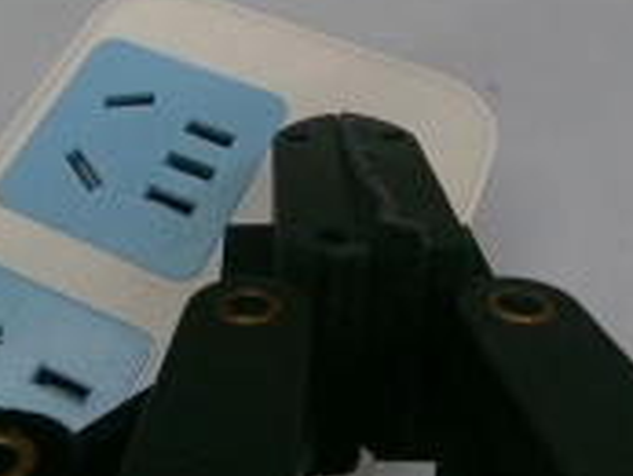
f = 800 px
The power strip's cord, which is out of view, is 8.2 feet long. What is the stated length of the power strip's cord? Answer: The cord is stated to be 8.2 feet long.
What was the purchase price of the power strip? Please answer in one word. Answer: Indeterminable.
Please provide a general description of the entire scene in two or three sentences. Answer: A dark gripper with brass-coloured rings at its joints extends into view above a power strip. The strip has a pale casing with blue socket panels and rests on a plain, light greyish surface.
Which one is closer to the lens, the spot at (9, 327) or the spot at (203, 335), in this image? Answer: The spot at (203, 335).
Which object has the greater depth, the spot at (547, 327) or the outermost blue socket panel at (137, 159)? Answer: The outermost blue socket panel at (137, 159).
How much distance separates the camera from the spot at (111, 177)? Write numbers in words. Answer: One hundred fourteen millimetres.
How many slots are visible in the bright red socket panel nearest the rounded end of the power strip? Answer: That panel is blue rather than red, and it has five visible slots.
